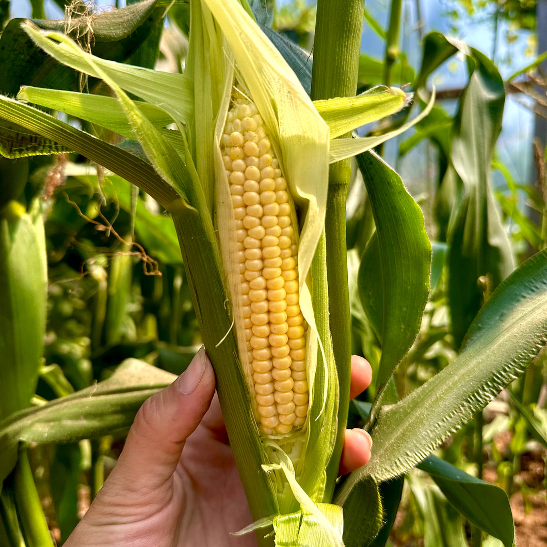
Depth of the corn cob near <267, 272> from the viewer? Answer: about 0.347 metres
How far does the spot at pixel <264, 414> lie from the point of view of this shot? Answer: about 0.358 metres
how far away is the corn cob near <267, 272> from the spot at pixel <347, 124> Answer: about 0.079 metres
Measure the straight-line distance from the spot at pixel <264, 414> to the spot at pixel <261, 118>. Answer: about 0.143 metres
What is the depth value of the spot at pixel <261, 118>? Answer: about 0.354 metres
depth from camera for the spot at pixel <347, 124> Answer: about 0.347 metres
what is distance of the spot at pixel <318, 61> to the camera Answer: about 0.356 metres
